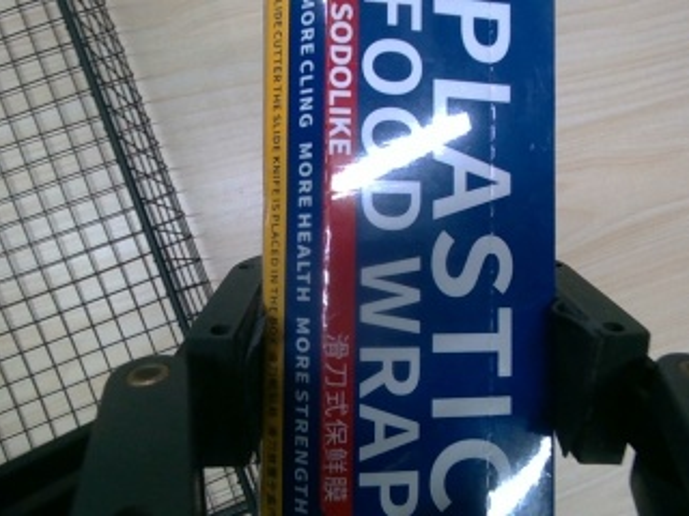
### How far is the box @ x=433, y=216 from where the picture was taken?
81 millimeters.

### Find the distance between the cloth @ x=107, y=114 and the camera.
Cloth not found.

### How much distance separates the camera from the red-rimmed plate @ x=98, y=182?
Not in view.

